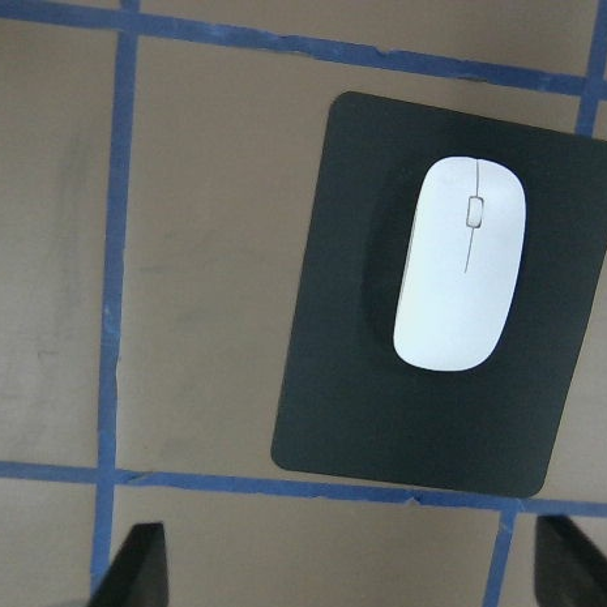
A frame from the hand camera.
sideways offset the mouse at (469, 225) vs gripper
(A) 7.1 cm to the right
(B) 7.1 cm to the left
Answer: A
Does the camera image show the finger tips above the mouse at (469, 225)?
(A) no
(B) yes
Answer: A
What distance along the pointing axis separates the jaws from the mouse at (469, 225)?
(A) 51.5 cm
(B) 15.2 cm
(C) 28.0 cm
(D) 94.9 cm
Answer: B
